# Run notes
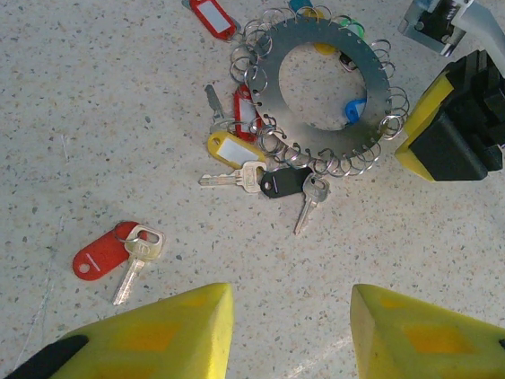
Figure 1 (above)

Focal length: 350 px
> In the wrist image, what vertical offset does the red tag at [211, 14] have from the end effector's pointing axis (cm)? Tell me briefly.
Estimate: 5.9 cm up.
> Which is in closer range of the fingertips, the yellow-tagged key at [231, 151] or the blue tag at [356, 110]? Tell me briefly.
The answer is the yellow-tagged key.
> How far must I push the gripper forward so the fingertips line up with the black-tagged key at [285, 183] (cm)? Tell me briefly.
18.1 cm more.
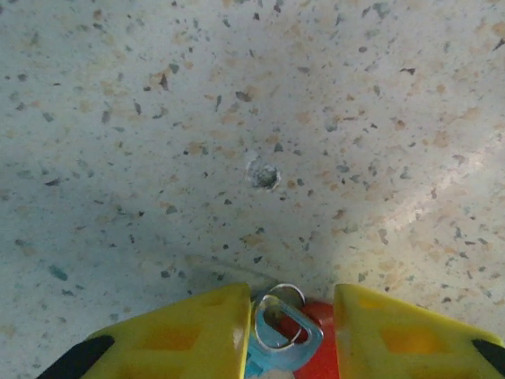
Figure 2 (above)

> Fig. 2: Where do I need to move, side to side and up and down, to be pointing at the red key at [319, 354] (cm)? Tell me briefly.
Move the gripper 0.8 cm right and 2.0 cm down.
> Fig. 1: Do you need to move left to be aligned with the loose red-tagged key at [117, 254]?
yes
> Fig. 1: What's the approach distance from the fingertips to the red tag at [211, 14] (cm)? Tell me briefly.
The red tag at [211, 14] is 26.3 cm ahead.
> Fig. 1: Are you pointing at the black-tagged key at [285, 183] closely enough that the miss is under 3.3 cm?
no
